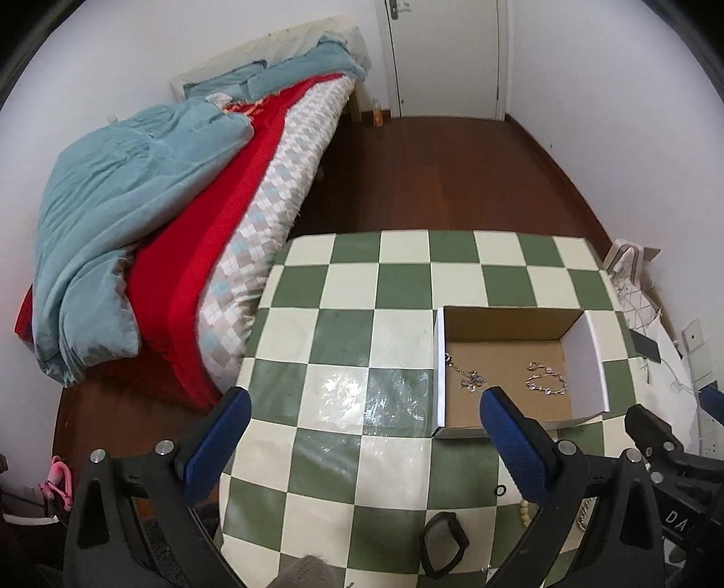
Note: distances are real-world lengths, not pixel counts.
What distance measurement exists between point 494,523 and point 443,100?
7.745 feet

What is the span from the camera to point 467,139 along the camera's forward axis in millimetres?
1490

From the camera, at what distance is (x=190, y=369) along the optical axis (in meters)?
0.380

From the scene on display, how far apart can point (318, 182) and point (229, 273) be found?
112.1 centimetres

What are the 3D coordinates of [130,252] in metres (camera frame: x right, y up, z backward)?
(-0.492, 0.116, -0.421)

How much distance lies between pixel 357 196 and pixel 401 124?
99.9 centimetres

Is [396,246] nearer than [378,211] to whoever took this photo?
Yes

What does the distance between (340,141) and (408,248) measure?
1620mm

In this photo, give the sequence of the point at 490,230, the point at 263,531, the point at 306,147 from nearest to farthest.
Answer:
the point at 263,531, the point at 306,147, the point at 490,230

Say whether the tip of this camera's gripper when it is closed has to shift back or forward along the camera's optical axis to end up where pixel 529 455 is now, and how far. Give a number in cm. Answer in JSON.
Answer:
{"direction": "back", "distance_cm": 6.5}

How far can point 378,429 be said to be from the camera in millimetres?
278

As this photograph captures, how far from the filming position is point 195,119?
1.840ft

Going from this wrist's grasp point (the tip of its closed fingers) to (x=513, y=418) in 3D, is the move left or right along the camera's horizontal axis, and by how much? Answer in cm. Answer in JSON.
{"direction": "right", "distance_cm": 5.2}

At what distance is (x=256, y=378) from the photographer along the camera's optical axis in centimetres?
32.9

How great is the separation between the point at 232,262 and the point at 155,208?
0.843 feet

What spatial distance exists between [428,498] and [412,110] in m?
2.324

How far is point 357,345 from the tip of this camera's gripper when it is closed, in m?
0.206

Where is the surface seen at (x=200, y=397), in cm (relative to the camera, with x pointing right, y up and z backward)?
(-30.6, -16.8, -43.5)

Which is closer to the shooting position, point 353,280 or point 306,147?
point 353,280

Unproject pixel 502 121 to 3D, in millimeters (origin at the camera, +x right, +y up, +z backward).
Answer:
(1122, 1512, -1681)

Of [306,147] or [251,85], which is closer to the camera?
[306,147]

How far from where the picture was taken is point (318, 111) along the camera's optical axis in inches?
33.73

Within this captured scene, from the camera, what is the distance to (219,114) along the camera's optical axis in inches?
23.81

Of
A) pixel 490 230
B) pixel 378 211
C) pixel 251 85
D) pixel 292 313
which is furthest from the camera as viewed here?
pixel 251 85

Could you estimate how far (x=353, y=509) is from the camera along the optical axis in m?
0.232

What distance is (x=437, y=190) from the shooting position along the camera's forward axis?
119.4 centimetres

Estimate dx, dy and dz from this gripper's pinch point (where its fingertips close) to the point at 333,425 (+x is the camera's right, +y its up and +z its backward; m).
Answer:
(-0.033, -0.096, -0.156)
